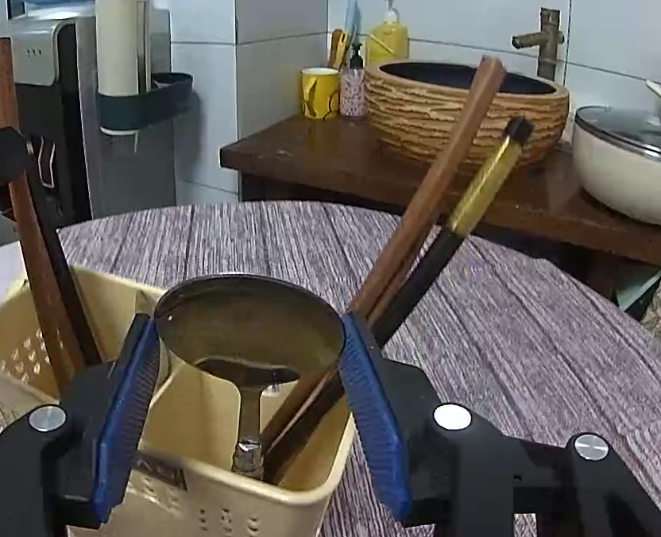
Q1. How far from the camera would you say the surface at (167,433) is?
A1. Approx. 17.6 centimetres.

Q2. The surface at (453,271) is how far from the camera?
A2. Approx. 51.0 centimetres.

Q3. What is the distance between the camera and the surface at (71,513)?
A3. Approx. 6.3 centimetres.

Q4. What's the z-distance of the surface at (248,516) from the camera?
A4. Approx. 12.8 centimetres.

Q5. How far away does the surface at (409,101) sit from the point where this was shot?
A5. Approx. 71.0 centimetres.

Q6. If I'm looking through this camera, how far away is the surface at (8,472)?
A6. Approx. 6.0 centimetres.

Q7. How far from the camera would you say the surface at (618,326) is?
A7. Approx. 42.9 centimetres.

